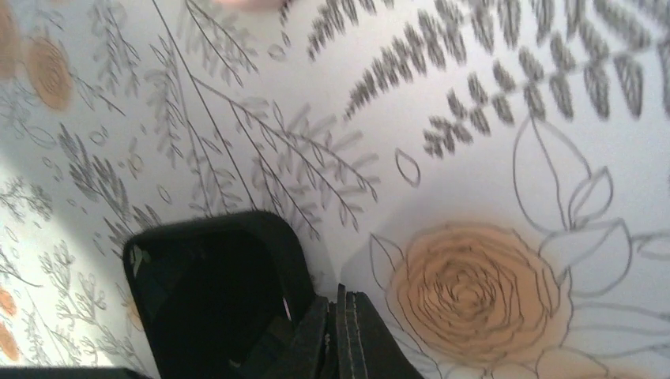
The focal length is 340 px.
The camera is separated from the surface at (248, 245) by 10.1 centimeters.
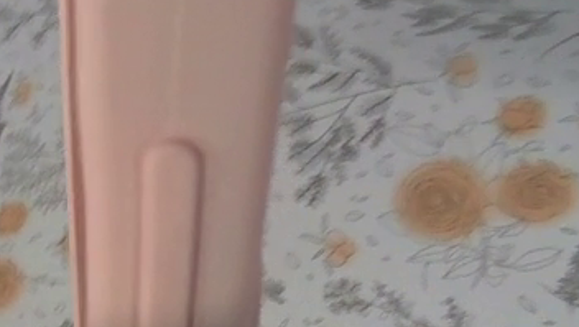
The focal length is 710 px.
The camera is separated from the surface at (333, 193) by 35.3 centimeters.
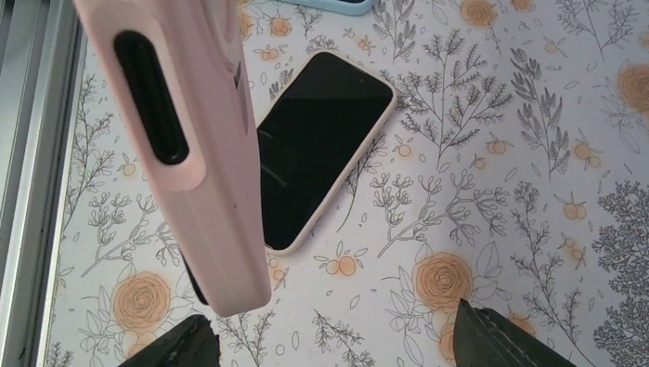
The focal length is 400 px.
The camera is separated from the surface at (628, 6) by 32.1 centimeters.
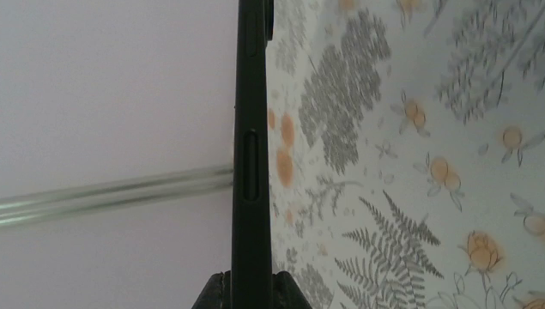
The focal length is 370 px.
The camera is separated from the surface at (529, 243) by 16.4 centimeters.
